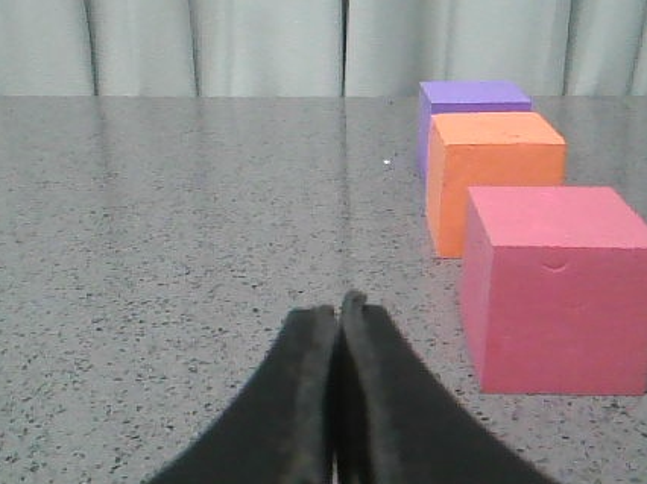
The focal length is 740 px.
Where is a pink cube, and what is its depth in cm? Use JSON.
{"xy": [562, 261], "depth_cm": 25.5}
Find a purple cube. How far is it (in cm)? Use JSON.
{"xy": [444, 96], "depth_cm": 46.6}
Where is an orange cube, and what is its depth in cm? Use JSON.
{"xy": [477, 149], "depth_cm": 36.3}
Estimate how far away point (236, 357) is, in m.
0.298
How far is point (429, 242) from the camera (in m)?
0.402
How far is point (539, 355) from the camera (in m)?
0.269
